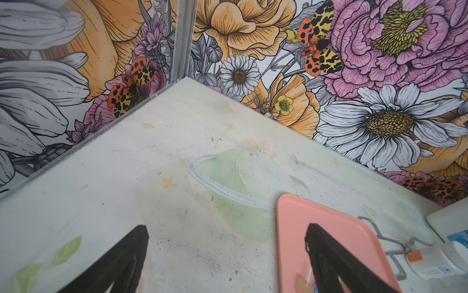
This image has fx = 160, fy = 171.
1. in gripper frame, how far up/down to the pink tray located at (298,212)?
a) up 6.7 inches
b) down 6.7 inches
b)
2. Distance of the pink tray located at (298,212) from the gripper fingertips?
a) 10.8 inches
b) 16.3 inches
a)
